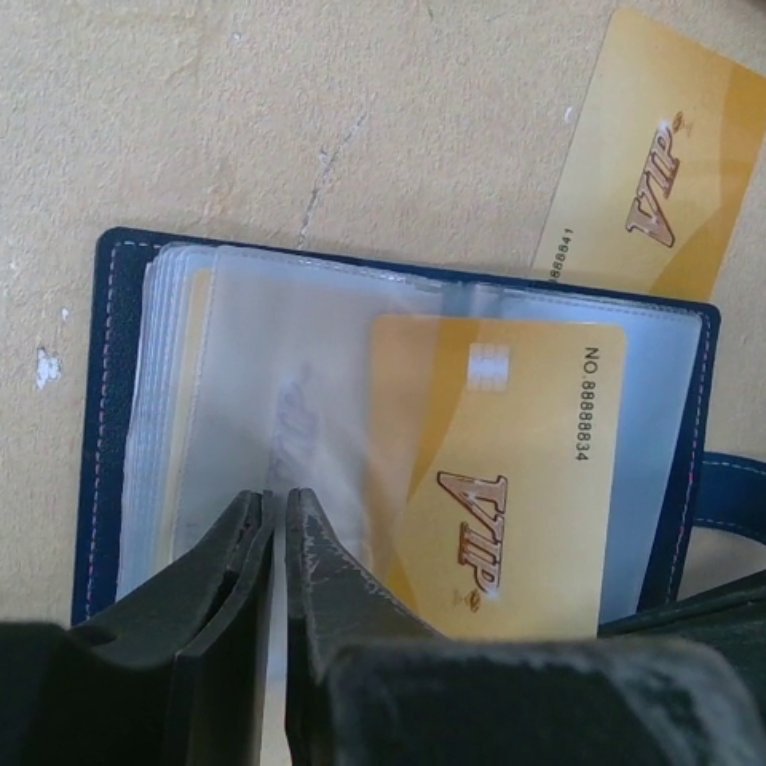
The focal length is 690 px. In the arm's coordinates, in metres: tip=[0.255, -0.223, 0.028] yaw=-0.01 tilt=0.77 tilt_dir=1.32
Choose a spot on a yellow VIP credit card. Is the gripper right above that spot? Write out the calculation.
Yellow VIP credit card: pixel (679, 107)
Where the gripper would land: (266, 486)
Gap right in the image ≈ 0.107 m
Gap up in the image ≈ 0.095 m
Image right, in the arm's axes = (cos(yaw), sin(yaw)) = (cos(-0.01), sin(-0.01)) = (1.000, -0.010)
Image up, in the arm's axes = (-sin(yaw), cos(yaw)) = (0.010, 1.000)
Move = gap right × image right + gap up × image up = 0.107 × (1.000, -0.010) + 0.095 × (0.010, 1.000) = (0.108, 0.094) m
New position = tip + move = (0.255, -0.223) + (0.108, 0.094) = (0.363, -0.129) m
Distance to move = √(0.108² + 0.094²) = 0.143 m
Lined up (within 0.02 m)? 0.143 ≥ 0.02, so no
